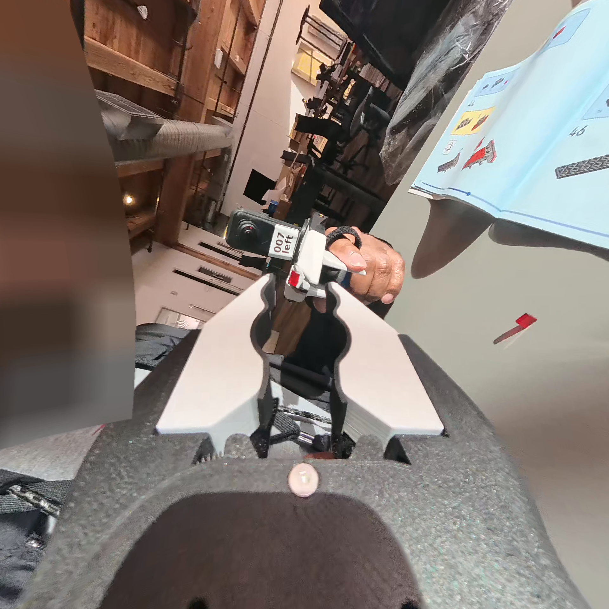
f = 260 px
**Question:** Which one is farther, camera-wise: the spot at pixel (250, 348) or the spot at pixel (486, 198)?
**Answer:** The spot at pixel (486, 198)

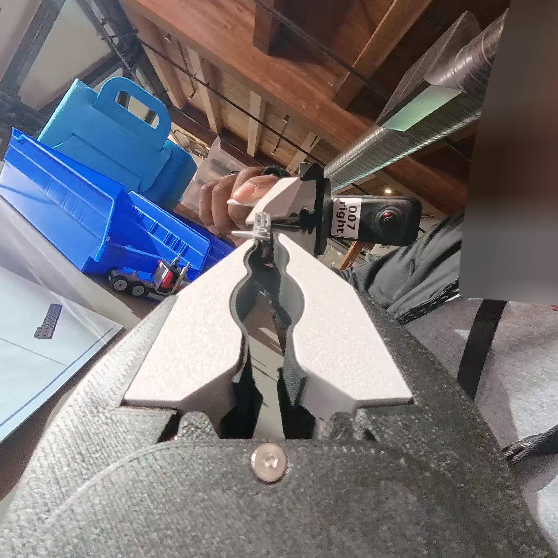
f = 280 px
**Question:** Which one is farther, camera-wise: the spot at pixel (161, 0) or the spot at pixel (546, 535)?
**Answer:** The spot at pixel (161, 0)

